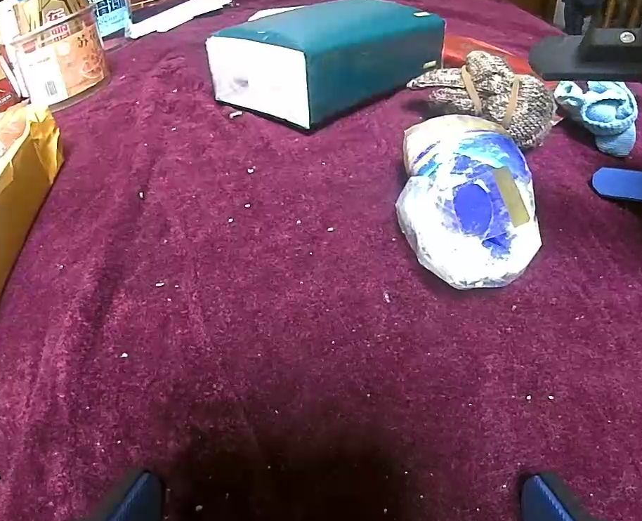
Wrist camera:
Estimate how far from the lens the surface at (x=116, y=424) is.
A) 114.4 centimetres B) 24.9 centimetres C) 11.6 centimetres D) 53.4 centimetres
C) 11.6 centimetres
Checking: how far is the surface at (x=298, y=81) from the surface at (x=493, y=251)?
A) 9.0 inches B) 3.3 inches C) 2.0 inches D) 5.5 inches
D) 5.5 inches
